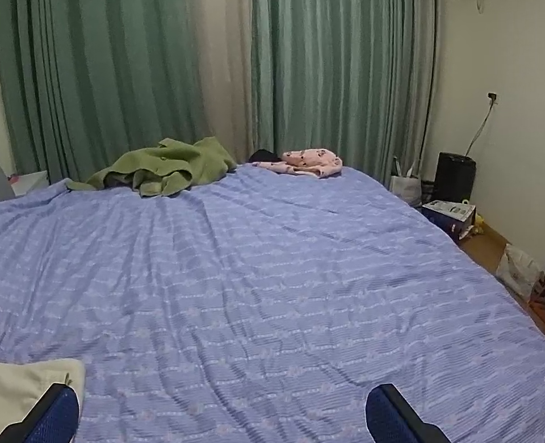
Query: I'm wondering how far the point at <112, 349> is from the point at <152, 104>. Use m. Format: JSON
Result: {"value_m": 1.98}
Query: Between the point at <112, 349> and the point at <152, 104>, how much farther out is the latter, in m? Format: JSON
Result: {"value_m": 1.59}
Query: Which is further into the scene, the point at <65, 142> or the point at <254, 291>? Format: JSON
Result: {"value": "point at <65, 142>"}
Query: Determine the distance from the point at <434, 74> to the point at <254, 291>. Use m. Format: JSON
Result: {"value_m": 2.72}
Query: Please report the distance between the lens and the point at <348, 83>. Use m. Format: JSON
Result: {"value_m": 2.47}
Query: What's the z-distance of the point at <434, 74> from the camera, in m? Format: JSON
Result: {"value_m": 2.59}
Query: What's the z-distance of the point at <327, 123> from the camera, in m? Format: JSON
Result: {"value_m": 2.55}
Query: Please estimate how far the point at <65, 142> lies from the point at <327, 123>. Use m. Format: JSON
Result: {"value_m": 1.89}
